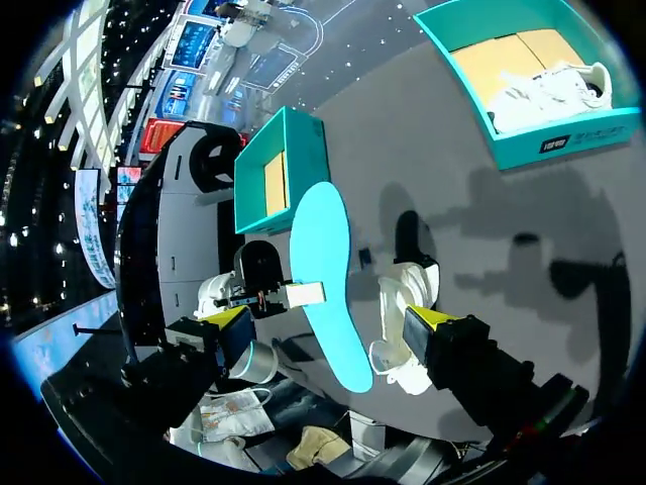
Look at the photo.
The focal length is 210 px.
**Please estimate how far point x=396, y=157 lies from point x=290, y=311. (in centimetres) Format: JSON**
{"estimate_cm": 60.4}

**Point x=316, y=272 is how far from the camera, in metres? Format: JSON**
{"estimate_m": 0.229}

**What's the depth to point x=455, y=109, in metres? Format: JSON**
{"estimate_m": 0.315}

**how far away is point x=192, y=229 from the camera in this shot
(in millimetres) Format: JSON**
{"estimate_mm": 2231}

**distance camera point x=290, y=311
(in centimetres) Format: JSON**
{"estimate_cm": 72.2}

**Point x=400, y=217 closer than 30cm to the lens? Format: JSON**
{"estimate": false}

